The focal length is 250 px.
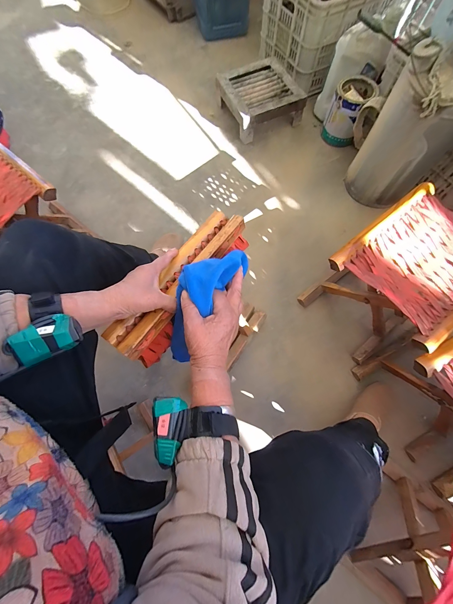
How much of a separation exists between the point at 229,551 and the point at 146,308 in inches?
11.08

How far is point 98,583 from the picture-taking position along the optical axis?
0.528 ft

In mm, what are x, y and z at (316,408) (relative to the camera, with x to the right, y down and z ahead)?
(247, 293, 696)

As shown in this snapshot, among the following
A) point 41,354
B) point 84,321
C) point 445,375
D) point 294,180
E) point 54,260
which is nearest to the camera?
point 41,354

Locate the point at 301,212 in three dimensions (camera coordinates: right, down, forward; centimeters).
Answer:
(26.8, -32.2, 90.8)

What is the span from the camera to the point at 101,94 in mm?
1115

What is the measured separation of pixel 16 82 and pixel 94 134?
19.48 inches

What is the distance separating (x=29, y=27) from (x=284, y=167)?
165.5cm

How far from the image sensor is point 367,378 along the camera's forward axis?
708 mm

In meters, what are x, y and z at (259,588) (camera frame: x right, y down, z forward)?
(0.027, 0.227, 0.201)

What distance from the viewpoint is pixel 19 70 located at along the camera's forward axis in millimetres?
1106

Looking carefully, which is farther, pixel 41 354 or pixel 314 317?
pixel 314 317

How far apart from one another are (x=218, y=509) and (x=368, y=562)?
573mm

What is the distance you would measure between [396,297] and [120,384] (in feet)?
2.37

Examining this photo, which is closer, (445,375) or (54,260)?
(54,260)

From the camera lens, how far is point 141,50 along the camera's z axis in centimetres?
117.7

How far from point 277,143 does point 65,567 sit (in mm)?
1209

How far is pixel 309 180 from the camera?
0.94 metres

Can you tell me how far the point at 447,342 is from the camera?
1.591 feet

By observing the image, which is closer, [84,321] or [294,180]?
[84,321]

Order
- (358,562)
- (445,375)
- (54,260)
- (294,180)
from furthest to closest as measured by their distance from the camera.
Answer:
(294,180)
(358,562)
(445,375)
(54,260)

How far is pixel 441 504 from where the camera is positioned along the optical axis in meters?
0.60

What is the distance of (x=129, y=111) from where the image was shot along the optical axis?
43.79 inches
